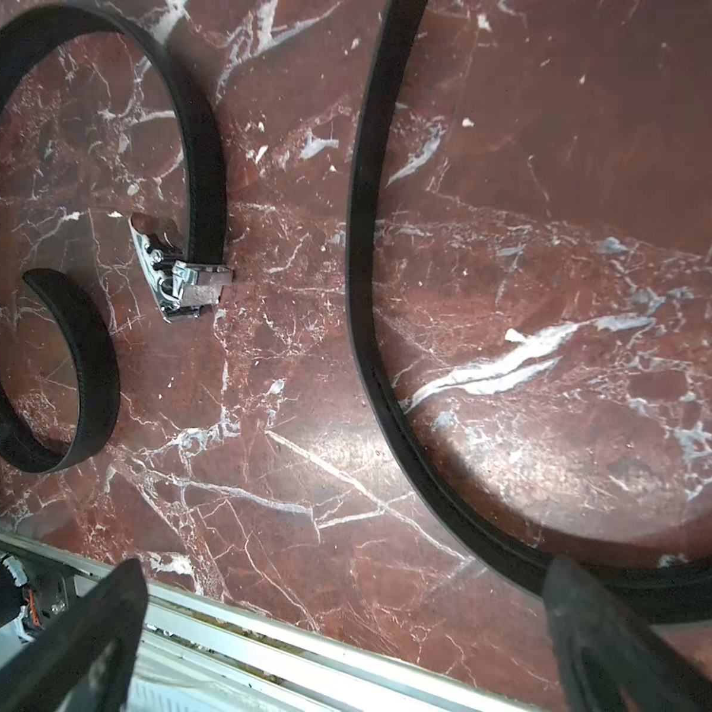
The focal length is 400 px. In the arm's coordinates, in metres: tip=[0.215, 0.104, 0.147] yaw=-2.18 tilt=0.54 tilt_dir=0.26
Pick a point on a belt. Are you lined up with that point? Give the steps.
Belt: at (682, 597)
Going straight down, the gripper lands at: (451, 419)
Gap right in the picture ≈ 0.105 m
Gap up in the picture ≈ -0.060 m
Picture right, in the arm's axes = (cos(yaw), sin(yaw)) = (cos(-2.18), sin(-2.18)) = (-0.572, -0.820)
Picture up, in the arm's axes = (-sin(yaw), cos(yaw)) = (0.820, -0.572)
Move = gap right × picture right + gap up × picture up = 0.105 × (-0.572, -0.820) + (-0.060) × (0.820, -0.572) = (-0.109, -0.052) m
Target = tip + move = (0.215, 0.104) + (-0.109, -0.052) = (0.106, 0.052) m
Length of the move = √((-0.109)² + (-0.052)²) = 0.121 m
Lined up (within 0.02 m)? 0.121 ≥ 0.02, so no
